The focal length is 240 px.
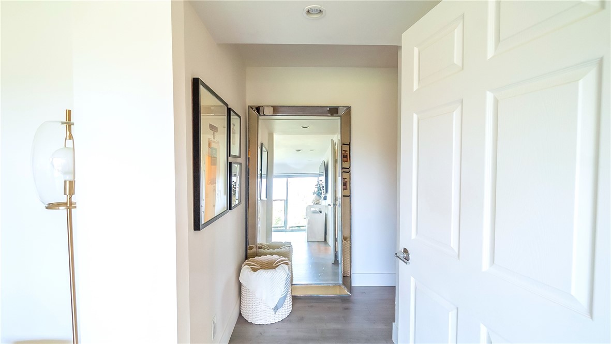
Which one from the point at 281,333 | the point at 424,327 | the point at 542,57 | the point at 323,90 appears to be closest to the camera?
the point at 542,57

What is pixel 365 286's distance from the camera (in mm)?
2697

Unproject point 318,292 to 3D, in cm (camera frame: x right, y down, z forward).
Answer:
(14, 129, 254)

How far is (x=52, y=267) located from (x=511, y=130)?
205cm

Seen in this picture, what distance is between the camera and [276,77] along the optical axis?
262 centimetres

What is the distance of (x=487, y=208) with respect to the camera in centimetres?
82

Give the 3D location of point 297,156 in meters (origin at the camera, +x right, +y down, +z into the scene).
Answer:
(-0.09, -0.17, 2.64)

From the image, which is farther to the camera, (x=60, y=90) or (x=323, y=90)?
(x=323, y=90)

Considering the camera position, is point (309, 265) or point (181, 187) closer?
point (181, 187)

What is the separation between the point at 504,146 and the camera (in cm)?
77

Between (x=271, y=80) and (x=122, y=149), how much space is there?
194 cm

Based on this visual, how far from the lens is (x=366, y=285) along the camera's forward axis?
271cm

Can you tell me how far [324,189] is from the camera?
2699 millimetres

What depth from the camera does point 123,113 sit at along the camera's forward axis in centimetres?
94

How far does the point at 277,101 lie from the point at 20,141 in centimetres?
193

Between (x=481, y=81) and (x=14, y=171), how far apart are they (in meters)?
2.09

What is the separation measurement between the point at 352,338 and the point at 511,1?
220 cm

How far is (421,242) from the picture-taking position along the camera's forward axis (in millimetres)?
1110

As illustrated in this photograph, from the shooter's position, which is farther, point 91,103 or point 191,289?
point 191,289

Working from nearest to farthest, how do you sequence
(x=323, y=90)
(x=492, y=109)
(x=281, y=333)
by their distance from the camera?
(x=492, y=109)
(x=281, y=333)
(x=323, y=90)

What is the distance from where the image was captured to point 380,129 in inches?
106

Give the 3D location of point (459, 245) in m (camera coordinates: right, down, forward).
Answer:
(0.59, 0.28, 0.91)

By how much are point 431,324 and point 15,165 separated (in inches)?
83.1
